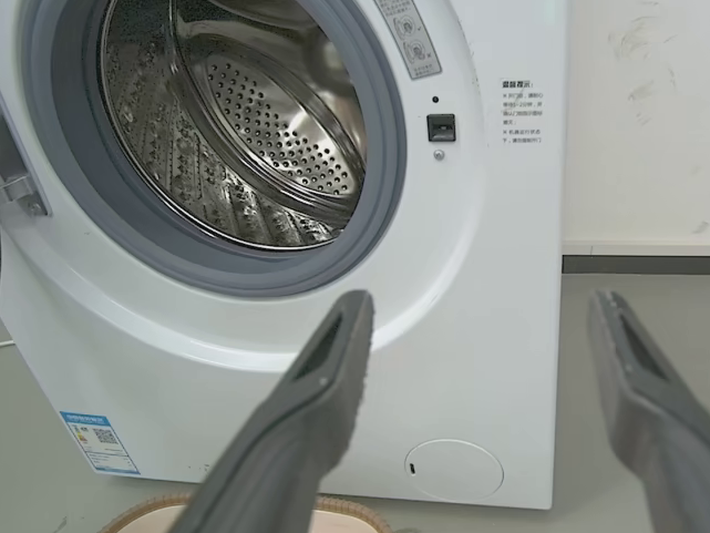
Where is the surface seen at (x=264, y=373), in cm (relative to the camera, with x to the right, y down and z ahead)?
(-9.4, 11.4, 61.0)

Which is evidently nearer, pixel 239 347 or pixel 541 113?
pixel 541 113

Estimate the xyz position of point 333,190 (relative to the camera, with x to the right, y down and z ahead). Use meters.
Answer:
(-0.033, -0.123, 0.919)

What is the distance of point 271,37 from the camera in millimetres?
823

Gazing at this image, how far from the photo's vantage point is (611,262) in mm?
1042

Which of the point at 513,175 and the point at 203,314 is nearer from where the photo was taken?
the point at 513,175

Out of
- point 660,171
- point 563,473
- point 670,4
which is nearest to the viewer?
point 563,473

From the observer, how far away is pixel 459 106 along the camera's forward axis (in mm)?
419

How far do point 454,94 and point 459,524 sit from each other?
0.515 m

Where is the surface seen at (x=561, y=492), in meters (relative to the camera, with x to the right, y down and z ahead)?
(0.259, 0.291, 0.660)

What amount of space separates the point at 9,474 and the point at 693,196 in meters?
1.205

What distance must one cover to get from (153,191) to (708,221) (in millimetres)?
923

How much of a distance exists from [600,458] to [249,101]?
728 millimetres

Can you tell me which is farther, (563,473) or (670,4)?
(670,4)

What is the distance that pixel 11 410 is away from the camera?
103.7cm

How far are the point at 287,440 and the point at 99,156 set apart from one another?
0.578m

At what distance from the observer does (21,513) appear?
0.823 m

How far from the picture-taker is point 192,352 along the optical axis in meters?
0.631

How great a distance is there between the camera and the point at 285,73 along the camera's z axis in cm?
84.8

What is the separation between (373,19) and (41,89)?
311 mm

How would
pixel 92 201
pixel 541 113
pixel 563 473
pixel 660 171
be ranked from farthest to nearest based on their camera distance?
pixel 660 171 > pixel 563 473 > pixel 92 201 > pixel 541 113

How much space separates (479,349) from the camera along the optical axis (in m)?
0.513

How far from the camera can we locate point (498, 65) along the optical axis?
37.8cm
